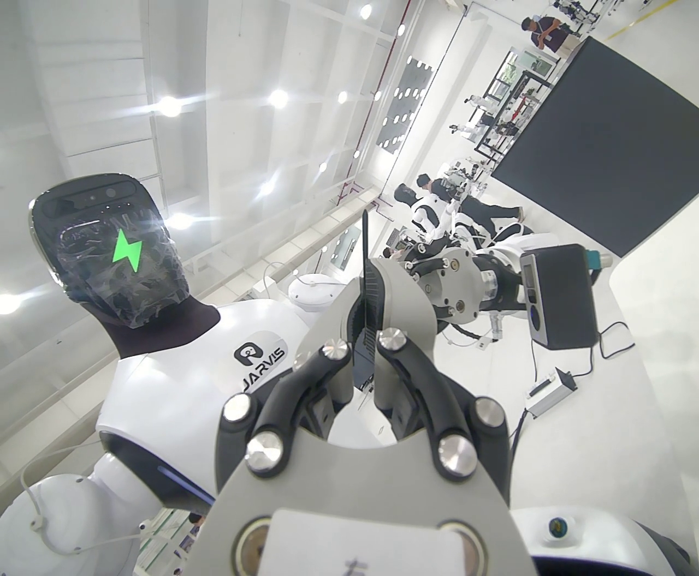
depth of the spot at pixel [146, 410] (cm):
29.1
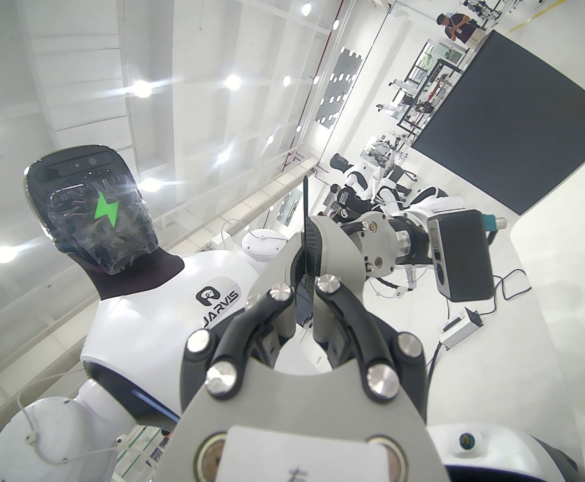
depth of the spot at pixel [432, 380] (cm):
129.1
